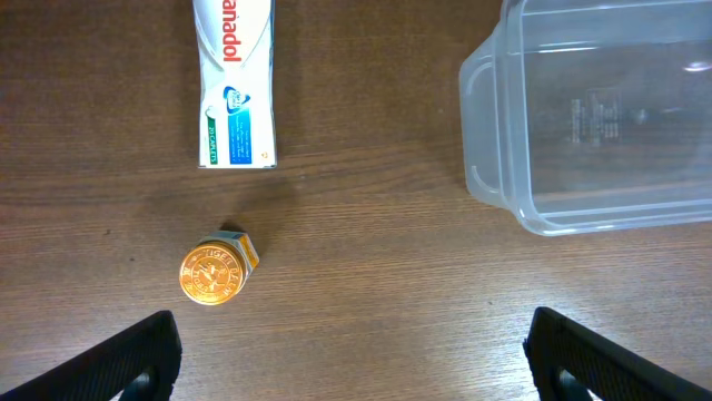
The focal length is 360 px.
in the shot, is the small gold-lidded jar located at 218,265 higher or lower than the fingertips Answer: higher
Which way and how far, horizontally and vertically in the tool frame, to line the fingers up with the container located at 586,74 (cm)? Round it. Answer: right 18 and up 4
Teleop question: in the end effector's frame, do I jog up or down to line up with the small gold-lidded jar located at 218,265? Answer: down
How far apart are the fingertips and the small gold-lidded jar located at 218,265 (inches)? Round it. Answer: 6
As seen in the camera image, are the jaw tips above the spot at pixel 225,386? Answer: yes
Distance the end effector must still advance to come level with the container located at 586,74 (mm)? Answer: 231
